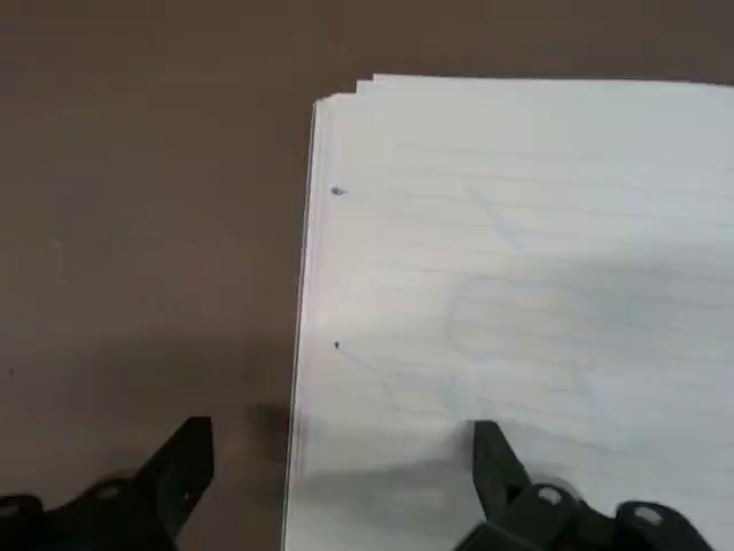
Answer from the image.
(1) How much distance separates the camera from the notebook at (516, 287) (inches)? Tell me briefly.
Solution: 5.8 in.
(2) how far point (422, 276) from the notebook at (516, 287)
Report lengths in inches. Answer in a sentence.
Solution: My estimate is 1.2 in.
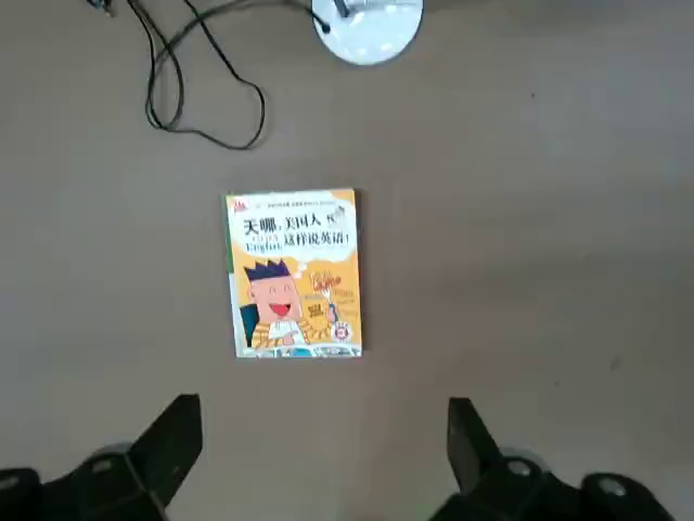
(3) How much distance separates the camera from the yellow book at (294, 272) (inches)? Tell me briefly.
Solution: 22.7 in.
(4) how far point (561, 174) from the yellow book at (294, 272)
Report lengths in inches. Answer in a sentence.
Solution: My estimate is 15.1 in.
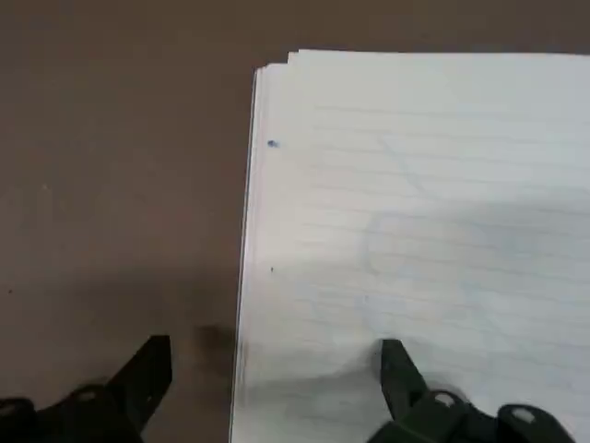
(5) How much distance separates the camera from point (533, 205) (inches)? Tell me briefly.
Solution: 5.3 in.
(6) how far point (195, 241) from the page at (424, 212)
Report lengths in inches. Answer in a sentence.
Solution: My estimate is 3.8 in.
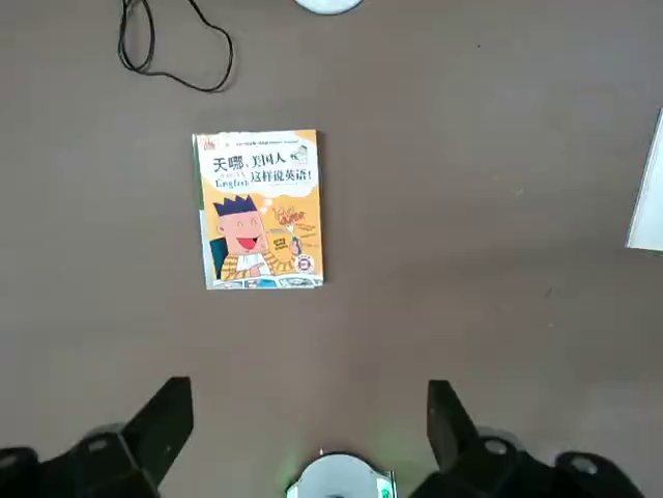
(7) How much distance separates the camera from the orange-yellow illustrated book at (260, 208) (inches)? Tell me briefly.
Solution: 23.4 in.
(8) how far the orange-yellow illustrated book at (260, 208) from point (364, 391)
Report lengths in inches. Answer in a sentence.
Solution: My estimate is 14.0 in.
